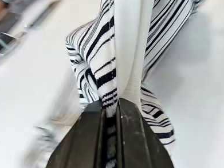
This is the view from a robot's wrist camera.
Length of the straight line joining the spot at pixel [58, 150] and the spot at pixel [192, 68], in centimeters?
Just about 20.3 cm.
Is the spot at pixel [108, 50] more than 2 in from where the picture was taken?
Yes.
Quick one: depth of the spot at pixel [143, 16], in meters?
Maybe 0.097 m.
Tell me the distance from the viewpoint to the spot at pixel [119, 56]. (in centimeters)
Maybe 9.0 cm.
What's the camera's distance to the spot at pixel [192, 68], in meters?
0.218 m, roughly.
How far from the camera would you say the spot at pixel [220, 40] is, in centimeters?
I'd say 22.6 cm.
